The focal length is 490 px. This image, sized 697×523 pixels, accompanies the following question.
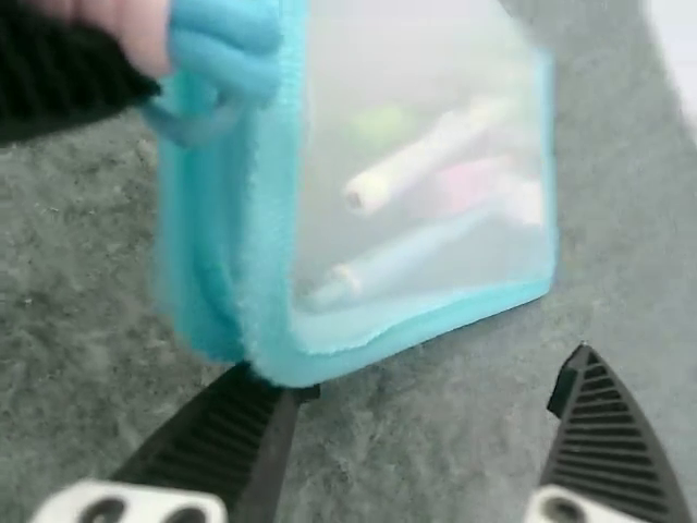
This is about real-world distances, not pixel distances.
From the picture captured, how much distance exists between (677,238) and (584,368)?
0.921 feet

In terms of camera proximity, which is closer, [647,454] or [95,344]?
[647,454]

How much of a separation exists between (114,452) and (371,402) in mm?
93

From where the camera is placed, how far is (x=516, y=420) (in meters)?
0.232

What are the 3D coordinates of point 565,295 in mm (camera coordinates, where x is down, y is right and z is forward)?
(19, 114, 271)

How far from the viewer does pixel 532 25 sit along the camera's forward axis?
0.310m

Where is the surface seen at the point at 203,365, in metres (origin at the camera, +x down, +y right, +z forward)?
(0.036, -0.054, 0.172)

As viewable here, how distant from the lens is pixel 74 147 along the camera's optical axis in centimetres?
16.7

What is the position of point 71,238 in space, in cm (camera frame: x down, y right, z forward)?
(-0.8, -9.4, 16.2)

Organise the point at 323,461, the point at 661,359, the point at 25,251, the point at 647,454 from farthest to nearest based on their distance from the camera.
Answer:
the point at 661,359, the point at 323,461, the point at 25,251, the point at 647,454

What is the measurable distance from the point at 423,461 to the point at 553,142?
0.201 metres

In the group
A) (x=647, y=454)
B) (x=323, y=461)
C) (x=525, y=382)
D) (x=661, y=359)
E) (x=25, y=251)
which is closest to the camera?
(x=647, y=454)

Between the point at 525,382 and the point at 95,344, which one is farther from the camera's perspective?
the point at 525,382

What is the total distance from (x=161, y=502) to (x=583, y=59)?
0.358m

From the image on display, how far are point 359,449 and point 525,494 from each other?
0.089 metres

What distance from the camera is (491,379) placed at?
23.0 cm

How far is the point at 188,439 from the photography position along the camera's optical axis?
0.291 feet

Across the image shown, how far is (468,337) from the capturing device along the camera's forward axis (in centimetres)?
22.8

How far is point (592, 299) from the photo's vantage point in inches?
11.11

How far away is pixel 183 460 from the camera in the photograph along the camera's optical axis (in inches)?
3.30

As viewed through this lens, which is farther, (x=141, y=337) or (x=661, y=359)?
(x=661, y=359)

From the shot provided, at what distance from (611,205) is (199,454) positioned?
12.02 inches

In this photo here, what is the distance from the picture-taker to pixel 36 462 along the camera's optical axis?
0.146 meters
